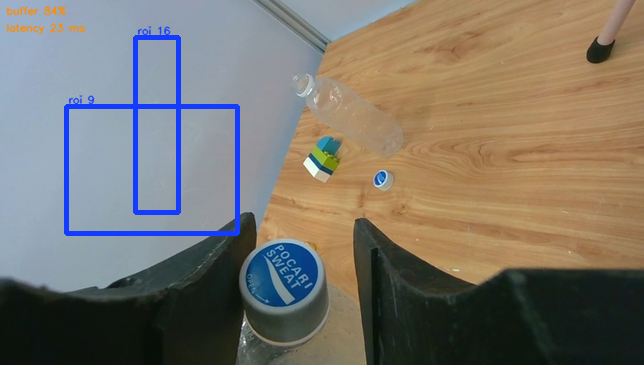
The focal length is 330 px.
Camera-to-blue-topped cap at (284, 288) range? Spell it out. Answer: eleven centimetres
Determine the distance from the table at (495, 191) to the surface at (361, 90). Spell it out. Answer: thirty-eight centimetres
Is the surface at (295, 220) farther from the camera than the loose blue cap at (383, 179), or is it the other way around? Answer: the surface at (295, 220)
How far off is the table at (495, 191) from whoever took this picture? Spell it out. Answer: thirty-nine centimetres
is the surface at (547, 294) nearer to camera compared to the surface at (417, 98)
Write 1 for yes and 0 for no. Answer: 1
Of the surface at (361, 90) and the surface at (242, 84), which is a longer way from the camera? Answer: the surface at (242, 84)
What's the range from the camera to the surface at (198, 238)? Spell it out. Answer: seventy-five centimetres
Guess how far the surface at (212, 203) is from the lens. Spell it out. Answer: seventy-seven centimetres
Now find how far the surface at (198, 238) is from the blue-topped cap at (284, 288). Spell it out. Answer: seventy-one centimetres
